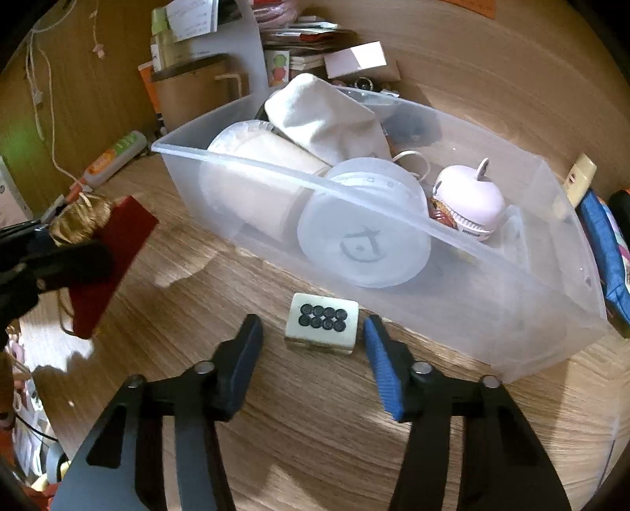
- Tell me the distance from the camera to the spot at (162, 235).
- 0.168m
- Depth-wise, the spot at (484, 96) or the spot at (206, 226): which comes first?
- The spot at (206, 226)
- Distance between the spot at (162, 235) and the spot at (484, 96) please
- 0.387m
- How far into the scene is the spot at (199, 78), counting from the camera?
- 0.178m
- i need the depth for the spot at (281, 241)
- 0.127m
- What is the distance between the camera and the spot at (302, 457)?
- 0.085m
- Can you tell if the spot at (299, 85) is more than 0.2m away from the camera? Yes or no?
- No
